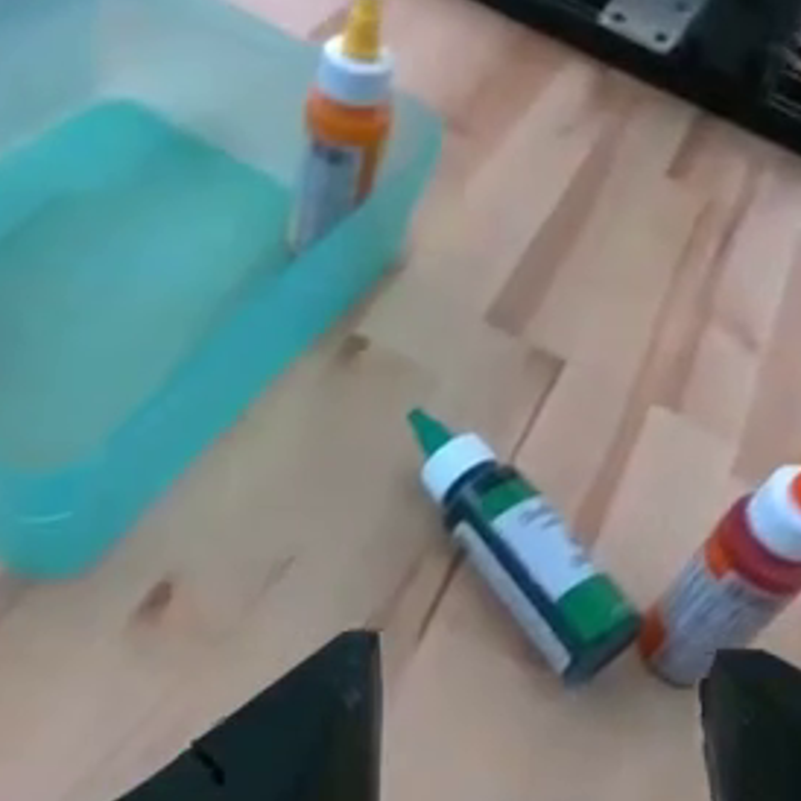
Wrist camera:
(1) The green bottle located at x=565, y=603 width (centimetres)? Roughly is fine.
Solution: approx. 3 centimetres
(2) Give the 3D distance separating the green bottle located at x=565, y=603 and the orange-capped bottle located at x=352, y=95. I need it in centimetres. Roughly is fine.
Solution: approx. 21 centimetres
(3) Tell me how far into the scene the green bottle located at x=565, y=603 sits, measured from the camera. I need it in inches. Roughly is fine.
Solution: approx. 12 inches
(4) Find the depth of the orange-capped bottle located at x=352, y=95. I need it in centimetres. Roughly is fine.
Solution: approx. 36 centimetres
